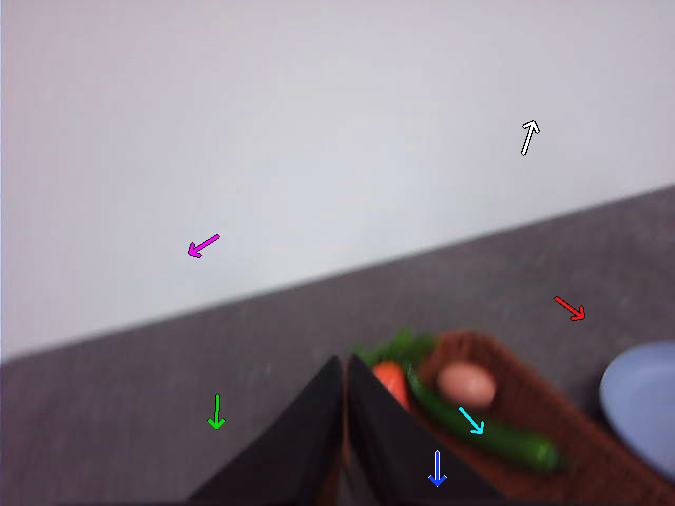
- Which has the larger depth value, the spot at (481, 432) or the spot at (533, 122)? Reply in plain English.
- The spot at (533, 122), it's more distant.
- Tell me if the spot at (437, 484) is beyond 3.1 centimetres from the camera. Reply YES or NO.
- YES
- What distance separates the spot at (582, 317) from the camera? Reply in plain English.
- Roughly 64.3 centimetres.
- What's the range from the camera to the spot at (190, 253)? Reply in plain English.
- Estimated at 72.9 centimetres.
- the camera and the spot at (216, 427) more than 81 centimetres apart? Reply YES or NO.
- NO
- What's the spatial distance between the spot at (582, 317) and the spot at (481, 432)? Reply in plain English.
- Around 29.0 centimetres, point to point.
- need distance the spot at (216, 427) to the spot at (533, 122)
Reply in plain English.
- I get 69.9 centimetres.
